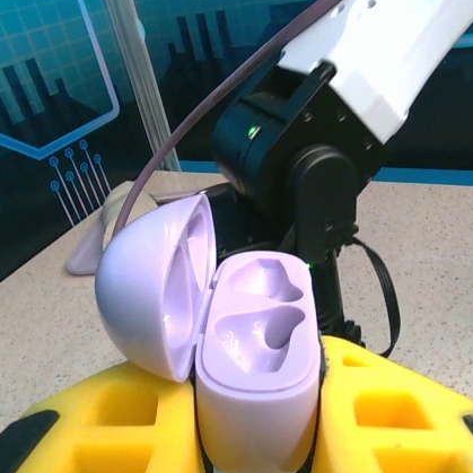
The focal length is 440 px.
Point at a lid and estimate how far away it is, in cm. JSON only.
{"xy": [156, 269], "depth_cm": 6.5}
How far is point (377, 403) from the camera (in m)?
0.067
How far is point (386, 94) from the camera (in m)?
0.205
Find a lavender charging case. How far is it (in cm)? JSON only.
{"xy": [242, 316], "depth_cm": 7.6}
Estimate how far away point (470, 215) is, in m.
0.621
